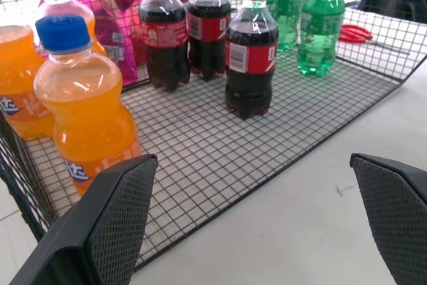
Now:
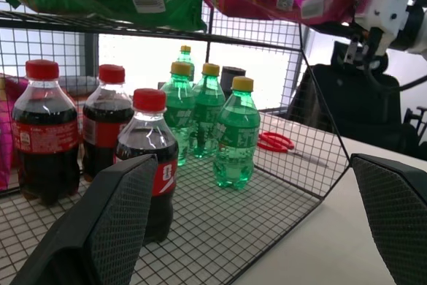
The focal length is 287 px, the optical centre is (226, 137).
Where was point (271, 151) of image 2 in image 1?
[349, 42]
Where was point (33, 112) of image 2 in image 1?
[155, 12]
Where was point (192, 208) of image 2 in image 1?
[283, 91]
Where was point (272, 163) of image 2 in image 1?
[352, 51]
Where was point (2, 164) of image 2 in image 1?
[130, 61]
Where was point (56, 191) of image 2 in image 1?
[175, 79]
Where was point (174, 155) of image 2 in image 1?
[276, 38]
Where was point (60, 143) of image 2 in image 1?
[178, 38]
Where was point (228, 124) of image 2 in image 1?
[314, 12]
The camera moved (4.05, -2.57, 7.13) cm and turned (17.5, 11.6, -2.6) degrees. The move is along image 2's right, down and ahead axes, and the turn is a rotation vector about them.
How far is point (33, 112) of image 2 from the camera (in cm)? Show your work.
In image 1: (155, 12)
Lens distortion: small
Corrected for the turn = (155, 12) rotated by (-17.5, -11.6, 2.6) degrees = (102, 98)
Shift in x = 102 - 33 = 69 px
Pixels from centre = 102 - 226 = -124 px
Depth = (focal length * move right - pixels from centre * move ahead) / shift = (287 * 4.05 - (-124) * 7.13) / 69 = (1162.35 - (-884.12)) / 69 = 2046.47 / 69 = 29.7 cm
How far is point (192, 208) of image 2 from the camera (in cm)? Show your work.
In image 1: (283, 91)
Lens distortion: small
Corrected for the turn = (283, 91) rotated by (-17.5, -11.6, 2.6) degrees = (224, 181)
Shift in x = 224 - 192 = 32 px
Pixels from centre = 224 - 226 = -2 px
Depth = (focal length * move right - pixels from centre * move ahead) / shift = (287 * 4.05 - (-2) * 7.13) / 32 = (1162.35 - (-14.26)) / 32 = 1176.61 / 32 = 36.8 cm
